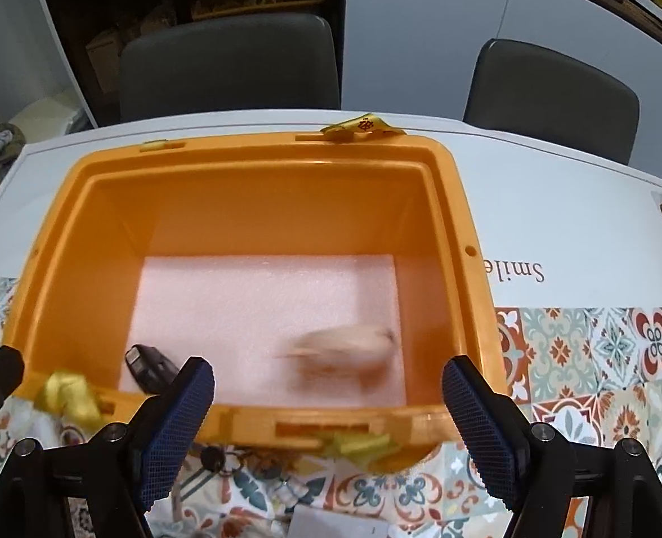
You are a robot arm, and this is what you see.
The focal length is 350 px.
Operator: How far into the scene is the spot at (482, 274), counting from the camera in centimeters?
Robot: 17.6 centimetres
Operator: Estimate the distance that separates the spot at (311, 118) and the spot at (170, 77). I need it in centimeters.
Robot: 26.1 centimetres
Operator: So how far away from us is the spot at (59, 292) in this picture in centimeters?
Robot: 19.3 centimetres
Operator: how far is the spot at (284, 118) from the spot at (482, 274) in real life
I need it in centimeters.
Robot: 39.5 centimetres
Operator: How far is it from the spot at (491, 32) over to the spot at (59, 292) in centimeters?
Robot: 97.6 centimetres
